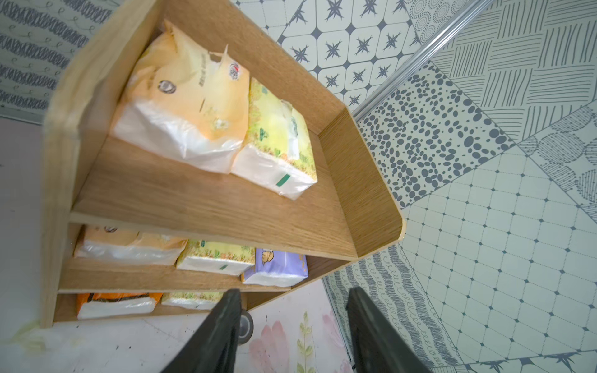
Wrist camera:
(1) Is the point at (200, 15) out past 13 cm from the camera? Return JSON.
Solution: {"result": true}
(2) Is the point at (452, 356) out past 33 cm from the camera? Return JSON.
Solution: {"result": true}
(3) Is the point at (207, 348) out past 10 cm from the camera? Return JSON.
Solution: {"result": false}
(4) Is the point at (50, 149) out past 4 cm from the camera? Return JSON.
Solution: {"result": true}
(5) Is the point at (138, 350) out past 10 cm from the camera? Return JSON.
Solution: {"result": true}
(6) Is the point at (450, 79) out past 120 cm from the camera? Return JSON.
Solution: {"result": false}
